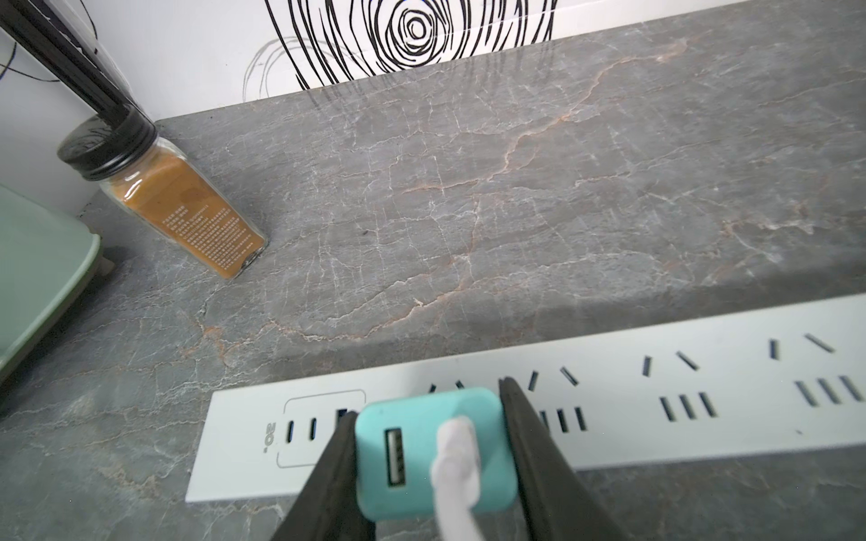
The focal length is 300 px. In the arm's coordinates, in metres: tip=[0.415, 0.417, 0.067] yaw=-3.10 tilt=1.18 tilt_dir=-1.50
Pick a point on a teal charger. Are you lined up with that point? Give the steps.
Teal charger: at (412, 497)
Going straight down, the gripper lands at: (428, 443)
Error right in the image ≈ -0.002 m
Error up in the image ≈ -0.015 m
Image right, in the arm's axes = (cos(yaw), sin(yaw)) = (cos(-3.10), sin(-3.10)) = (-0.999, -0.042)
Image up, in the arm's axes = (-sin(yaw), cos(yaw)) = (0.042, -0.999)
Move = error right * image right + error up * image up = -0.002 * (-0.999, -0.042) + (-0.015) * (0.042, -0.999) = (0.001, 0.015) m
Target = tip + move = (0.415, 0.417) + (0.001, 0.015) = (0.416, 0.432) m
Distance to move = sqrt(0.001^2 + 0.015^2) = 0.015 m
Lined up (within 0.02 m)? 0.015 < 0.02, so yes
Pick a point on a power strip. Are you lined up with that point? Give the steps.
Power strip: at (656, 398)
Going straight down, the gripper lands at: (428, 443)
Error right in the image ≈ 0.088 m
Error up in the image ≈ 0.019 m
Image right, in the arm's axes = (cos(yaw), sin(yaw)) = (cos(-3.10), sin(-3.10)) = (-0.999, -0.042)
Image up, in the arm's axes = (-sin(yaw), cos(yaw)) = (0.042, -0.999)
Move = error right * image right + error up * image up = 0.088 * (-0.999, -0.042) + 0.019 * (0.042, -0.999) = (-0.087, -0.023) m
Target = tip + move = (0.415, 0.417) + (-0.087, -0.023) = (0.328, 0.394) m
Distance to move = sqrt((-0.087)^2 + (-0.023)^2) = 0.090 m
Lined up (within 0.02 m)? 0.090 >= 0.02, so no
